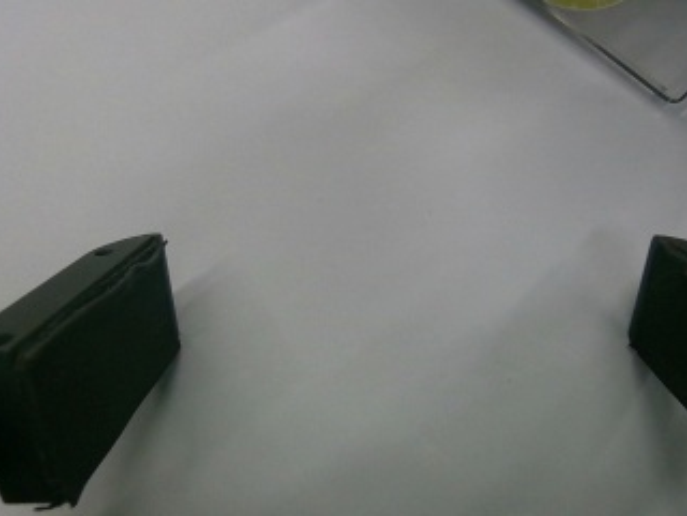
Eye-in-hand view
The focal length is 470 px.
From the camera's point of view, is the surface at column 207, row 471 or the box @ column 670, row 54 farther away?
The box @ column 670, row 54.
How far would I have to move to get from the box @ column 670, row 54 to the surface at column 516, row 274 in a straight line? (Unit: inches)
~3.2 inches.
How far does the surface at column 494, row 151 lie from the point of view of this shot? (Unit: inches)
~4.4 inches.
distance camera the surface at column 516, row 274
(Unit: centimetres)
~10.0 centimetres.
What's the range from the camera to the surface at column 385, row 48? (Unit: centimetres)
~12.6 centimetres.
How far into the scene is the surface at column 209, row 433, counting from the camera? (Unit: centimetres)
~8.6 centimetres.
